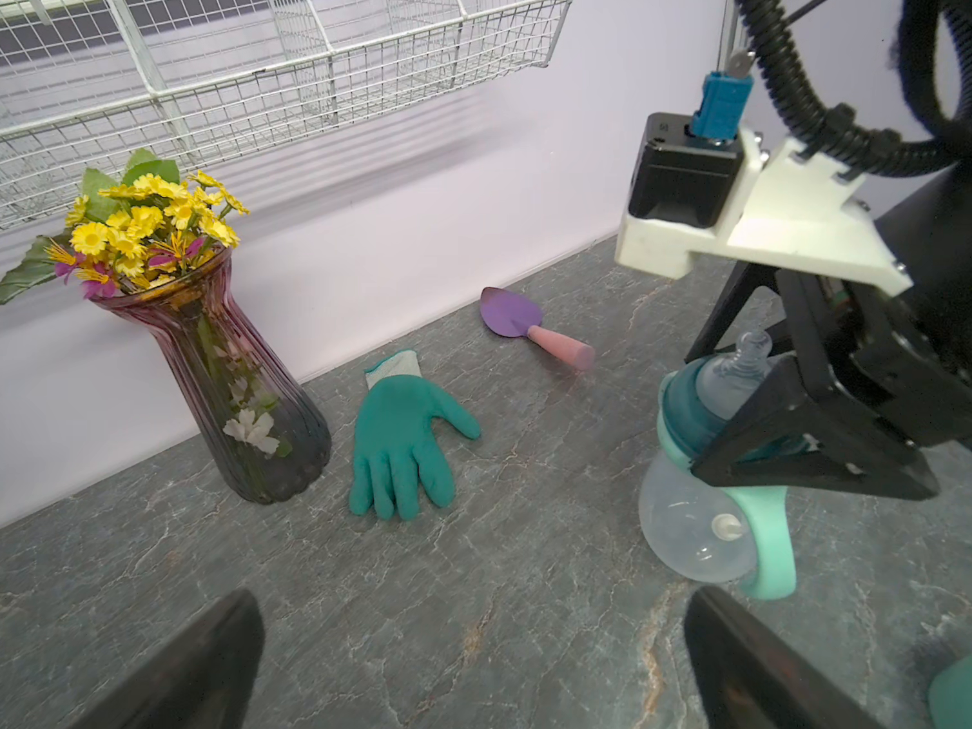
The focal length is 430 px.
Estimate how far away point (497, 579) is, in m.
0.322
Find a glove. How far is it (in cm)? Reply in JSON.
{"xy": [400, 461], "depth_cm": 40.0}
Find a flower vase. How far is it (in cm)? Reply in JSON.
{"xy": [262, 426], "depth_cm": 37.3}
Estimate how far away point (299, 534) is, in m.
0.382
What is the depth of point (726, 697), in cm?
7.9
